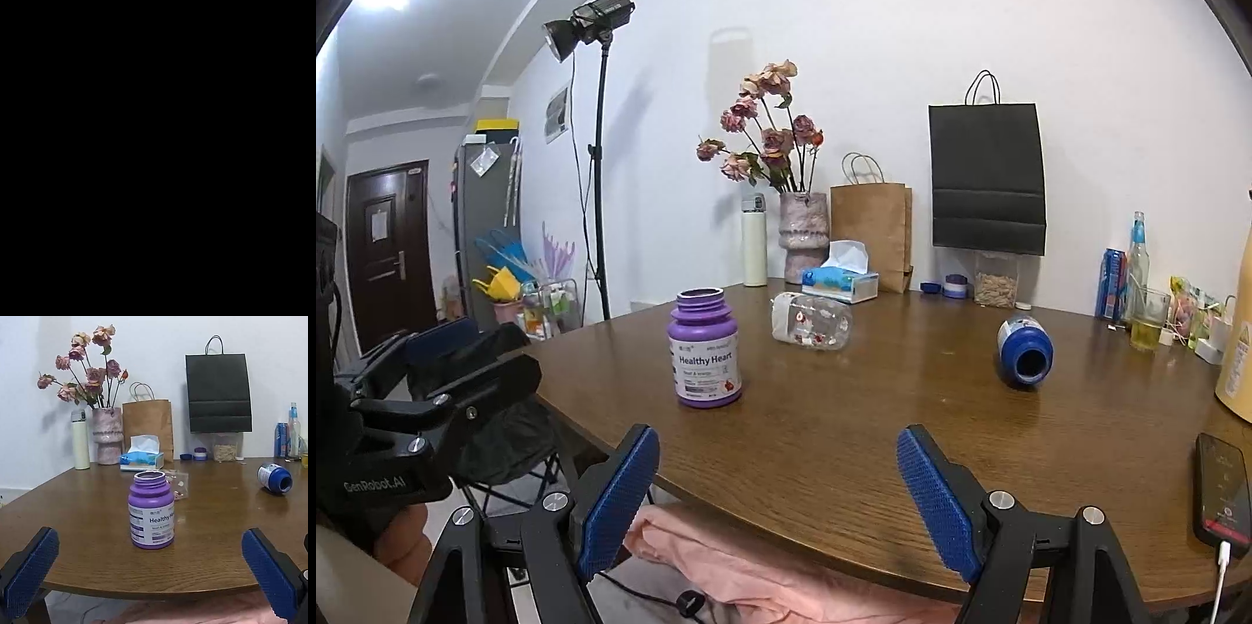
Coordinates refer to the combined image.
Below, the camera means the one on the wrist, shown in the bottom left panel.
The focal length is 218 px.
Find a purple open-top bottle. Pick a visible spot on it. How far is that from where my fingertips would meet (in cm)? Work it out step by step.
Where the fingertips would meet: pixel (149, 522), depth ≈ 13.1 cm
Purple open-top bottle: pixel (151, 511), depth ≈ 26.8 cm
Forward = object depth - fingertip depth = 26.8 - 13.1 = 13.7 cm
Right of the fingertips ≈ 0.2 cm
Down from the fingertips ≈ 2.3 cm
Distance = √(forward² + right² + down²) = √(13.7² + 0.2² + 2.3²) = 13.9 cm
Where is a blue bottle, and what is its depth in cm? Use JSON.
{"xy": [274, 478], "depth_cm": 43.0}
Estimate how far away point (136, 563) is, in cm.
25.2
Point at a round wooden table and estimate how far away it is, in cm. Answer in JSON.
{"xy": [221, 523], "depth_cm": 34.1}
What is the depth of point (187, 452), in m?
0.976
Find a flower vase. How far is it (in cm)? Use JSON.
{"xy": [109, 436], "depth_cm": 86.7}
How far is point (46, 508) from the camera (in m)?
0.432
